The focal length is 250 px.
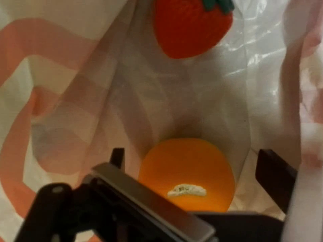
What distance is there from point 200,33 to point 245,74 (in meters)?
0.047

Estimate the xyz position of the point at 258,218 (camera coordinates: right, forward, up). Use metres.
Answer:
(0.036, 0.095, -0.037)

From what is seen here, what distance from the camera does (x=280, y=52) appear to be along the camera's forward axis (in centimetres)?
16.4

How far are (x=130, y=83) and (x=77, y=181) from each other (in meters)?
0.098

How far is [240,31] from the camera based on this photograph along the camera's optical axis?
6.32 inches

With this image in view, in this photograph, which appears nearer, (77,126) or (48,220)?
(48,220)

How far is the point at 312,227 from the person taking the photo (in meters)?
0.081

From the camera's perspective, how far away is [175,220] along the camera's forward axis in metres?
0.080

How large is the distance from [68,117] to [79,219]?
103 millimetres

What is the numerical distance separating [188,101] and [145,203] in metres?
0.105

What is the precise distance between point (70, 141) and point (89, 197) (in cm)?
10.1

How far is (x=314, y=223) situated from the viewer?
0.084 meters

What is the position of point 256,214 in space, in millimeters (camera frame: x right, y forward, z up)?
(37, 99, -36)

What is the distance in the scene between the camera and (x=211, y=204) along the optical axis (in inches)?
6.35

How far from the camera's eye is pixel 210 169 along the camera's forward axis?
0.544 ft

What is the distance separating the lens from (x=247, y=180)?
0.204 metres

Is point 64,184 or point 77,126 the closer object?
point 64,184

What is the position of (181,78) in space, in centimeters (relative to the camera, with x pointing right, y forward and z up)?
(1.4, 17.4, 2.9)

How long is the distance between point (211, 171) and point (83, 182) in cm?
8.6

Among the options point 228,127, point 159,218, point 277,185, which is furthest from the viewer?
point 228,127

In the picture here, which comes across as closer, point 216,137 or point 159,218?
point 159,218

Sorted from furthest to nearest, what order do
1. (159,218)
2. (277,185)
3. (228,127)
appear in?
(228,127) → (277,185) → (159,218)

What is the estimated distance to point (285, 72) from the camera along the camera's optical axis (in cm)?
16.8
